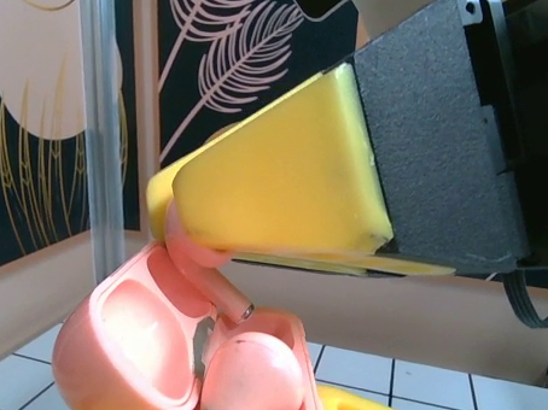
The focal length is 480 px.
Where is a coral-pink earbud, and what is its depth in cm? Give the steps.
Location: (252, 393)
Edge pixels: (202, 391), (303, 391)
Size in pixels = 303 - 202 = 101 px
True size ≈ 1.4 cm
Depth = focal length · true size / size in pixels = 480 · 1.4 / 101 = 6.7 cm
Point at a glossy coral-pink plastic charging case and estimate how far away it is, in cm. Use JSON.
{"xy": [123, 367], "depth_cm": 5.7}
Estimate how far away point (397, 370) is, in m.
0.648
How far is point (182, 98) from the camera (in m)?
0.763
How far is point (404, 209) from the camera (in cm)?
8.4
